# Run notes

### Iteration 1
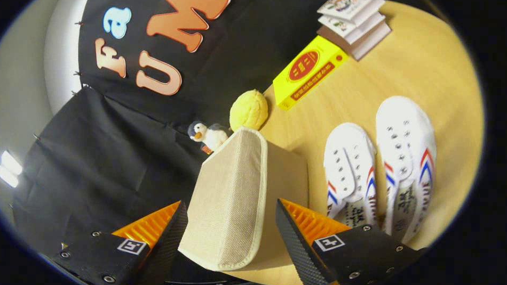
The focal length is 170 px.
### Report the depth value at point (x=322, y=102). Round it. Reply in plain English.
Point (x=322, y=102) sits 34 centimeters from the camera.

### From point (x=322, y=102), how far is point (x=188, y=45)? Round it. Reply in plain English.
The straight-line distance between point (x=322, y=102) and point (x=188, y=45) is 62 centimeters.

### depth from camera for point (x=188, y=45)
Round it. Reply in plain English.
The depth of point (x=188, y=45) is 60 centimeters.

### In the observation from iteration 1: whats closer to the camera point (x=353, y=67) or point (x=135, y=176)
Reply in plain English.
Between point (x=353, y=67) and point (x=135, y=176), the lens is nearest to point (x=353, y=67).


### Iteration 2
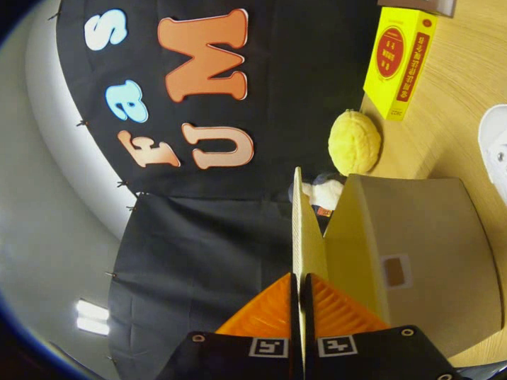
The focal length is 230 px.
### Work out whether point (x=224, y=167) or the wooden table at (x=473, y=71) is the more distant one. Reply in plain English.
As for point (x=224, y=167) and the wooden table at (x=473, y=71), the farther away is point (x=224, y=167).

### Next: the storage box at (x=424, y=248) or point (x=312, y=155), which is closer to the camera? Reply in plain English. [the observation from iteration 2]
Measured from the camera, the closer of the storage box at (x=424, y=248) and point (x=312, y=155) is the storage box at (x=424, y=248).

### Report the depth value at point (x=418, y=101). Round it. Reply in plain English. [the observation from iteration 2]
Point (x=418, y=101) lies at roughly 26 centimeters from the camera.

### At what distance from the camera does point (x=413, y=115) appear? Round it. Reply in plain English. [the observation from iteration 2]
Point (x=413, y=115) lies at roughly 28 centimeters from the camera.

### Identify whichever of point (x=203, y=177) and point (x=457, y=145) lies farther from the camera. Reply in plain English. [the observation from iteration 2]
Between point (x=203, y=177) and point (x=457, y=145), the one lying at greater depth is point (x=203, y=177).

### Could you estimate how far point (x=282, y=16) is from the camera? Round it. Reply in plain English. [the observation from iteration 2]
Looking through the camera, point (x=282, y=16) is about 43 centimeters away.

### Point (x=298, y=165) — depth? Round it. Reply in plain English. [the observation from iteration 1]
The distance between the camera and point (x=298, y=165) comes out to 27 centimeters.

